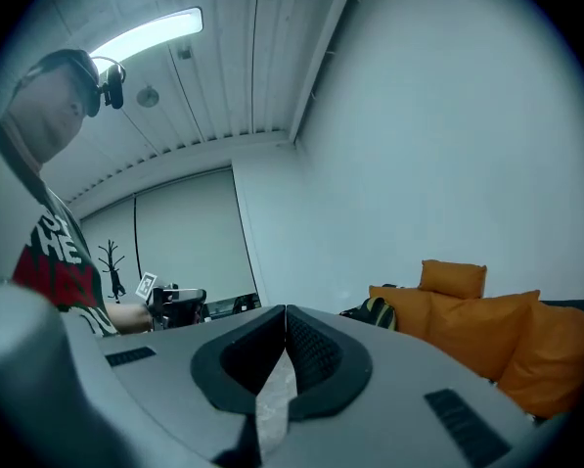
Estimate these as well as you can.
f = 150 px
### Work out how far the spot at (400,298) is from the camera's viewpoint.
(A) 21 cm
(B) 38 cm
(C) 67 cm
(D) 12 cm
C

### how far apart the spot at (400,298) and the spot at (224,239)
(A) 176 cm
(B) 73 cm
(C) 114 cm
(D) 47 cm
A

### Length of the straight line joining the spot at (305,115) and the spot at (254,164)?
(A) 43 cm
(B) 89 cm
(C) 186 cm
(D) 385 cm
B

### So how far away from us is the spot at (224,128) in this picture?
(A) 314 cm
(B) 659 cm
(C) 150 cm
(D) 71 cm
C

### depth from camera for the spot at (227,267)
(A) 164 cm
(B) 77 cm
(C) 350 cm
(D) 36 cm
A

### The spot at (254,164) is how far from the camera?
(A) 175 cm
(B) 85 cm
A

